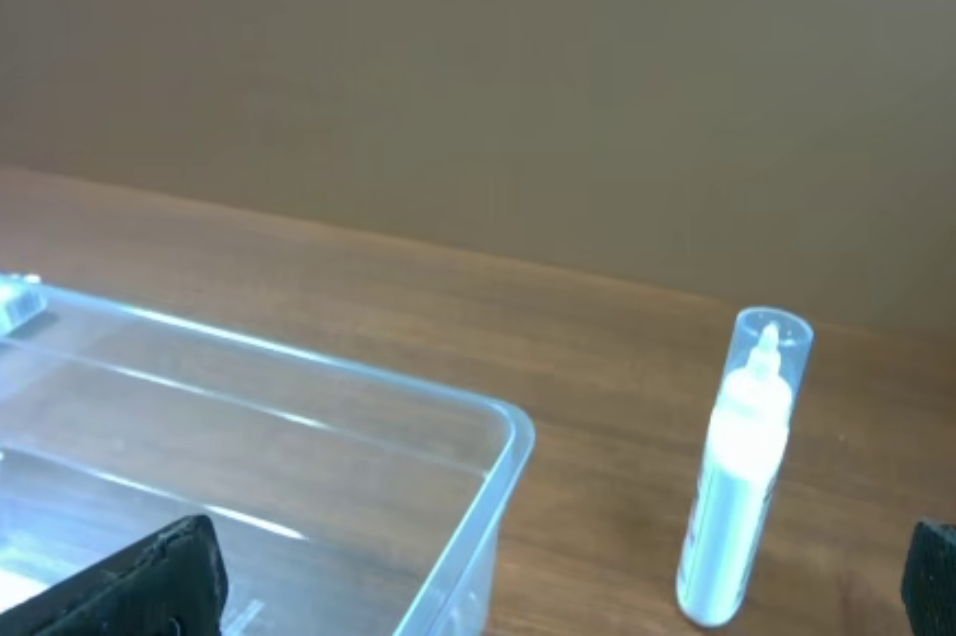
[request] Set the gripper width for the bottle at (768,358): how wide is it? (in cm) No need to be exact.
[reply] The bottle at (768,358): about 3 centimeters.
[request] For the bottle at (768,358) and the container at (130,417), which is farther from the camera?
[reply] The container is further.
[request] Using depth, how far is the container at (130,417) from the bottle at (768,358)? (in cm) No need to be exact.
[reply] Around 34 centimeters, point to point.
